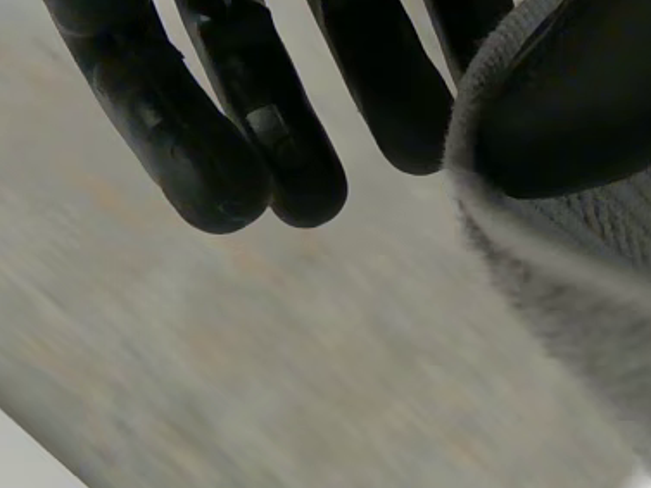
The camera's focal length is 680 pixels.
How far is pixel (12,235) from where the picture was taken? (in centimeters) Around 72.6 cm
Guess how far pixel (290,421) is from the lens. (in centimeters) Around 67.8 cm
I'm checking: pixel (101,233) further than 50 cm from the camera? Yes
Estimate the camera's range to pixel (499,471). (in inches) Around 25.7 in
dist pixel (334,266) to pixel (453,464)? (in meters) Around 0.228 m
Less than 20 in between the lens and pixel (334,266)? No
